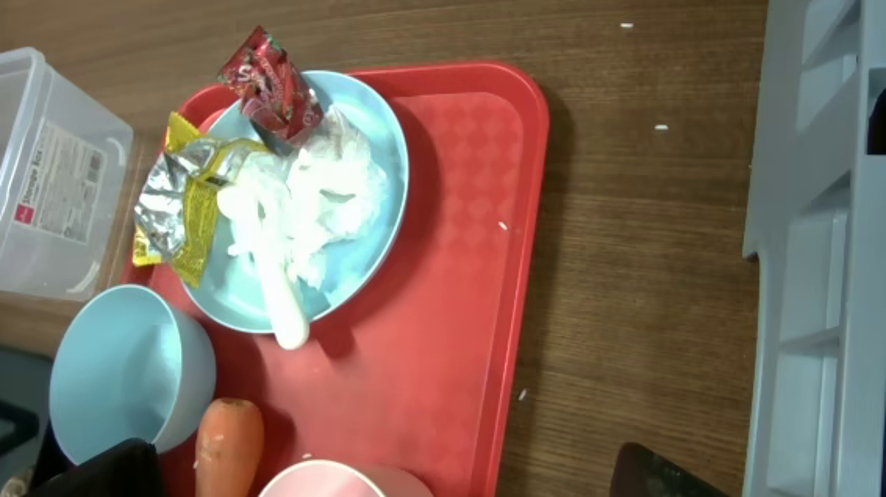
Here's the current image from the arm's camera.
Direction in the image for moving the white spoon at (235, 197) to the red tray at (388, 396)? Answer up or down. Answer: down
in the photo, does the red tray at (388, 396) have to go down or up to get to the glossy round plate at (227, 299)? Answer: up
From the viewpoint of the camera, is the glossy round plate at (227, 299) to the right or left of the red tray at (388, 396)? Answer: left
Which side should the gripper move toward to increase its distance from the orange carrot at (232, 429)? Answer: right
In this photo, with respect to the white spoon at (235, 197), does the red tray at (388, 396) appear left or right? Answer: right
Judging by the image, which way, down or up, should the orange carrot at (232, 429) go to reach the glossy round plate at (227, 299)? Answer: up
